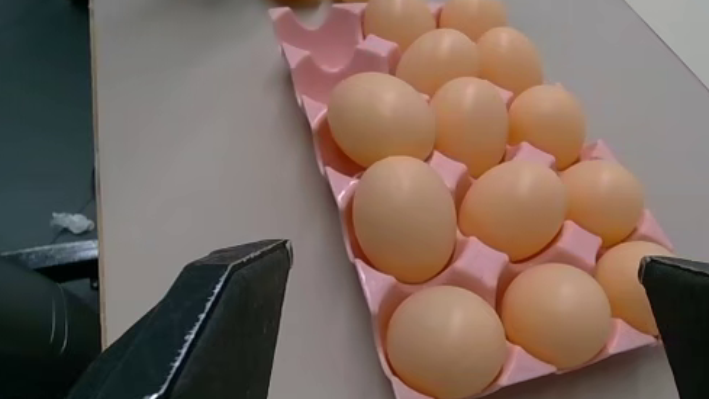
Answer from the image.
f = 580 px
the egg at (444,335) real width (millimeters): 40
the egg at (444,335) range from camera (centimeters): 18.8
